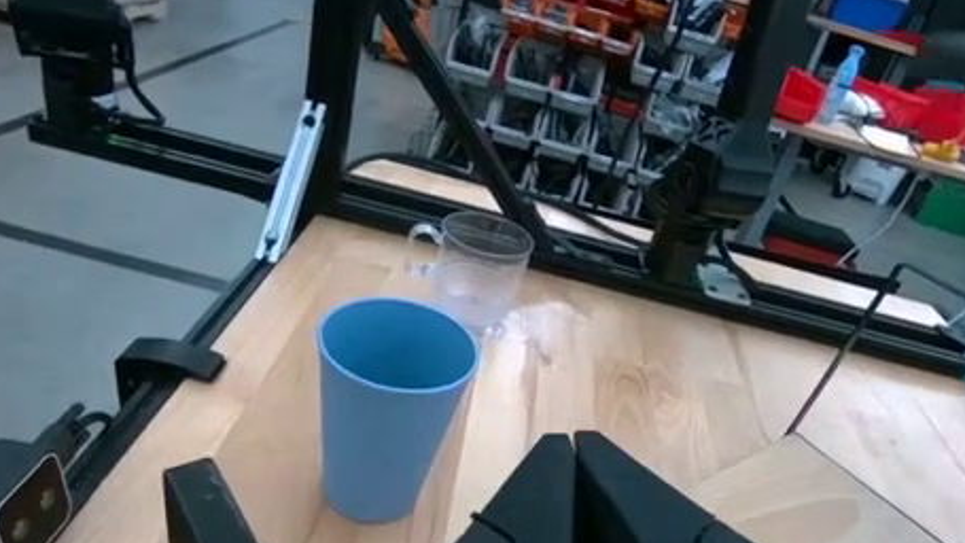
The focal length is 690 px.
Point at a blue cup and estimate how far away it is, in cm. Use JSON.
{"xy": [397, 351], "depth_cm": 38.7}
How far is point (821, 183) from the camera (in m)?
4.256
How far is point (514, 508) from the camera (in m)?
0.076
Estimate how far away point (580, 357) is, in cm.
57.3
